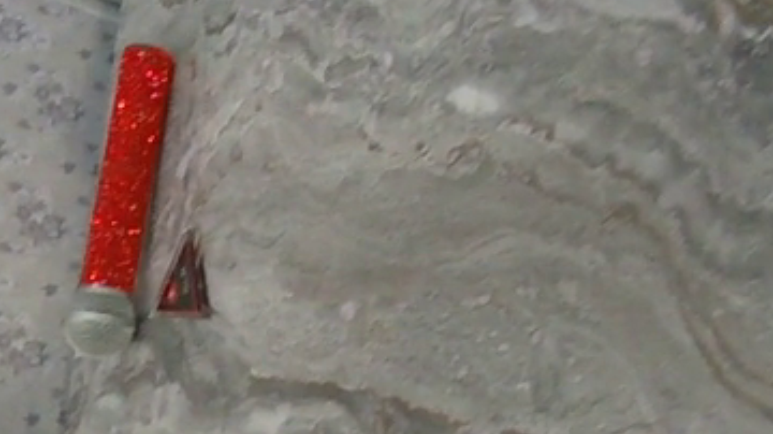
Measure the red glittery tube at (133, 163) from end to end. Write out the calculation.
Physical size ≈ 23.0 cm
Edges: (95, 353), (157, 48)
Size in the image = √((157 - 95)² + (353 - 48)²) = 311 px
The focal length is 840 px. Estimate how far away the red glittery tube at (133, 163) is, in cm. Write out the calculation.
Depth = focal length · physical size / size in the image = 840 · 23.0 / 311 = 62.1 cm
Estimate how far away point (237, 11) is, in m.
0.571
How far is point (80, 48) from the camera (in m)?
0.801
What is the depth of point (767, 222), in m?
0.249
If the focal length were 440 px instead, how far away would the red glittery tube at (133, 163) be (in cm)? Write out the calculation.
Depth = focal length · physical size / size in the image = 440 · 23.0 / 311 = 32.5 cm
